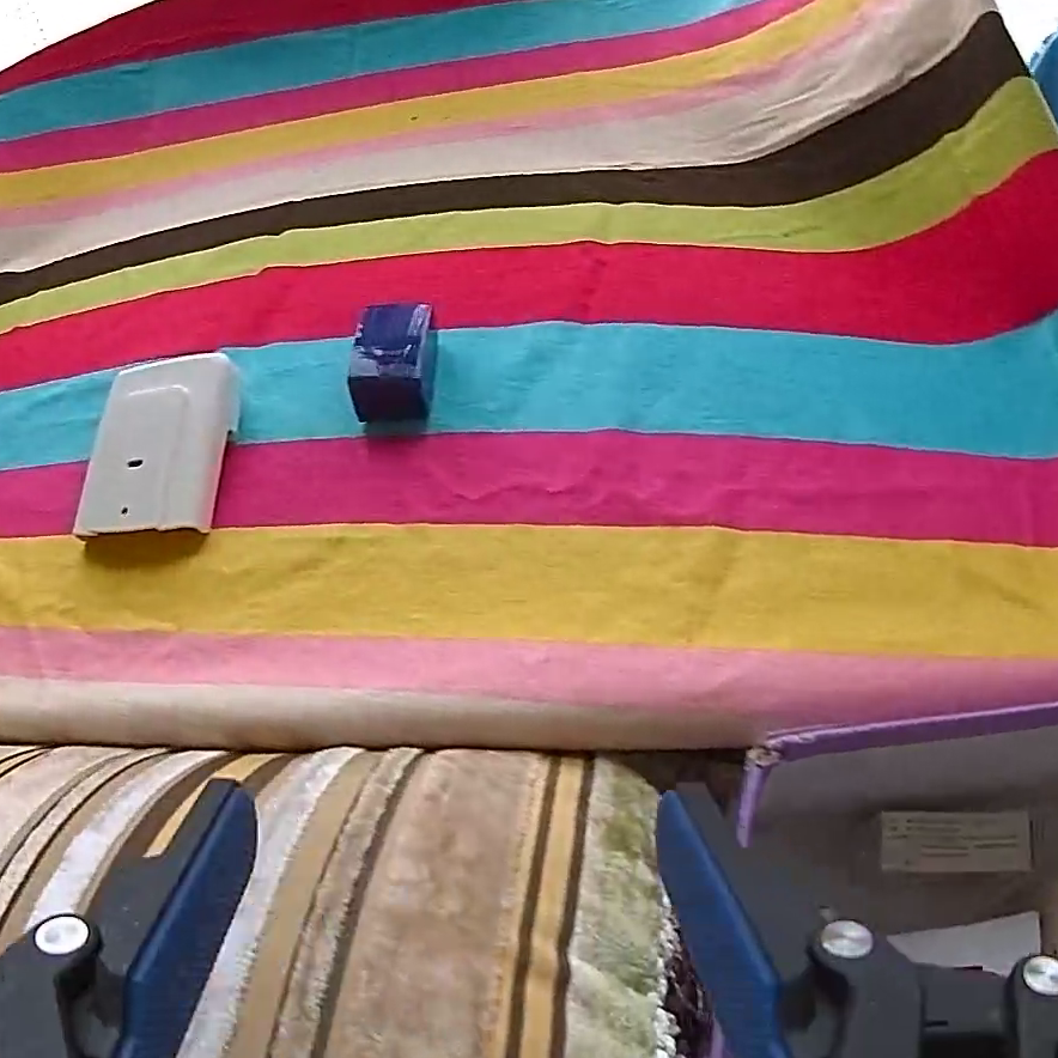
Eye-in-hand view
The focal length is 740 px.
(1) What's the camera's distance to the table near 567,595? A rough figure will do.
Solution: 9 inches, roughly.
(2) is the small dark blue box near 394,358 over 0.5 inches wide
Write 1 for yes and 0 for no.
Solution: 1
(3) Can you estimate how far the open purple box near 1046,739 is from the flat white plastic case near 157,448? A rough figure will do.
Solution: ~13 inches
